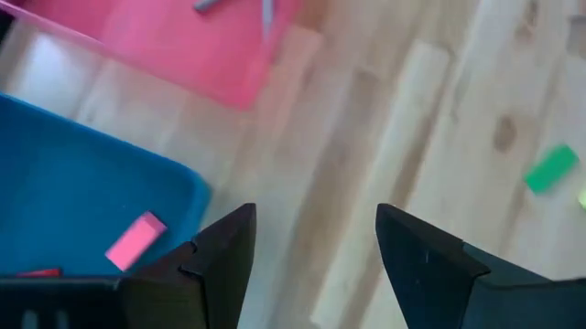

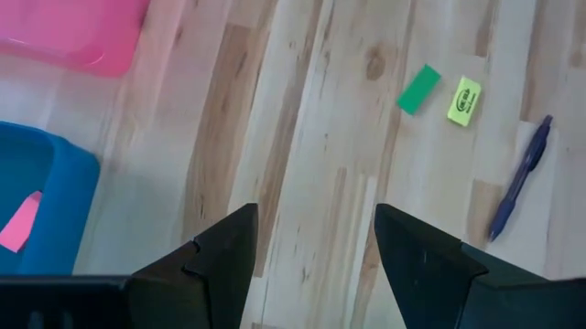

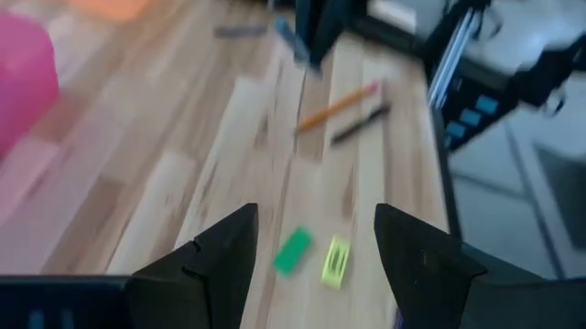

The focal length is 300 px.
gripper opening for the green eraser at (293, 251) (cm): 2.3
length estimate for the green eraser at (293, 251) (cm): 5.2
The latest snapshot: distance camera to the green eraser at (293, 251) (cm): 30.2
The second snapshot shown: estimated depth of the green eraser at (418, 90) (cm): 29.4
